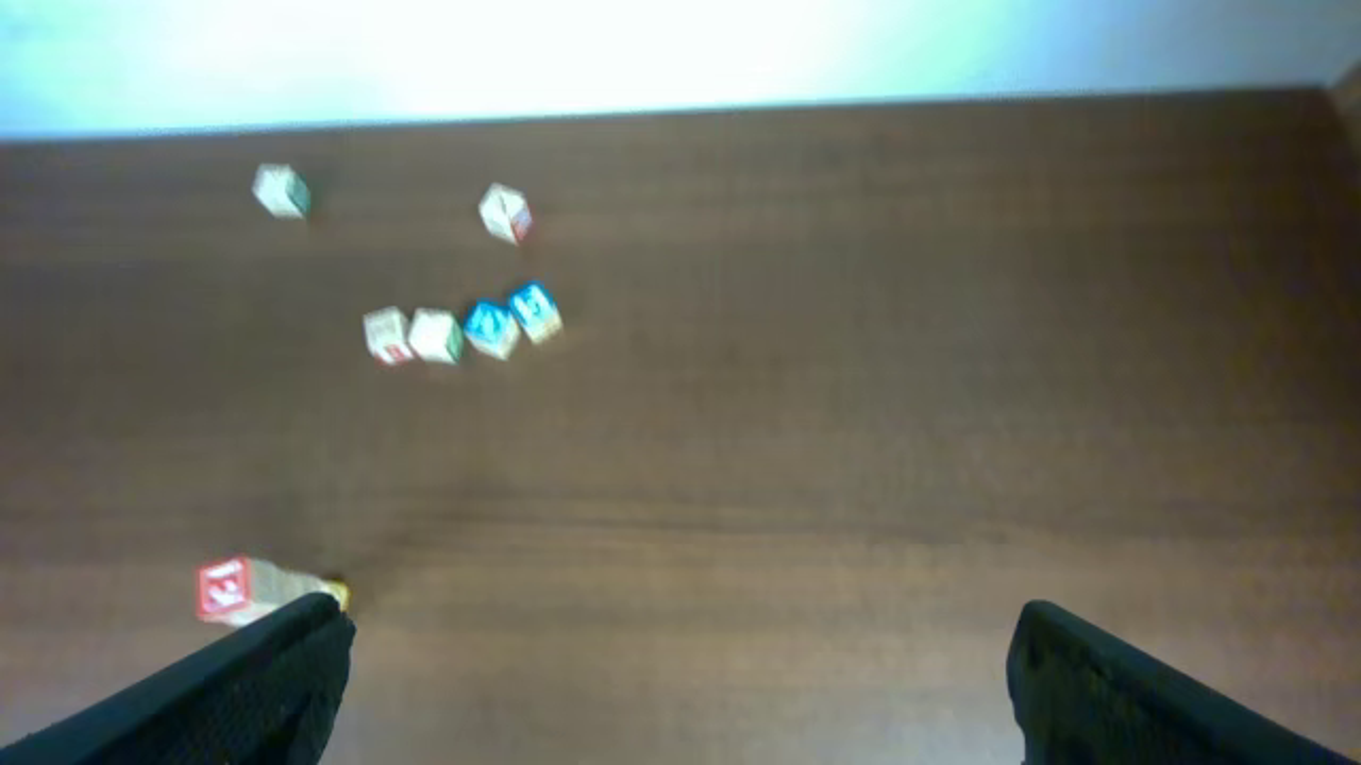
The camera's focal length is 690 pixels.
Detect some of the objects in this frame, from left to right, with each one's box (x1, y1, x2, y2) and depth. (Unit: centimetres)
1. white red toy block: [198, 557, 349, 627], 39.6 cm
2. white cube: [253, 164, 310, 219], 62.9 cm
3. white cube: [364, 308, 415, 366], 56.6 cm
4. white cube: [408, 308, 464, 363], 56.3 cm
5. blue white cube: [464, 302, 519, 359], 56.3 cm
6. white cube: [478, 183, 532, 244], 60.8 cm
7. blue white cube: [508, 283, 561, 344], 56.7 cm

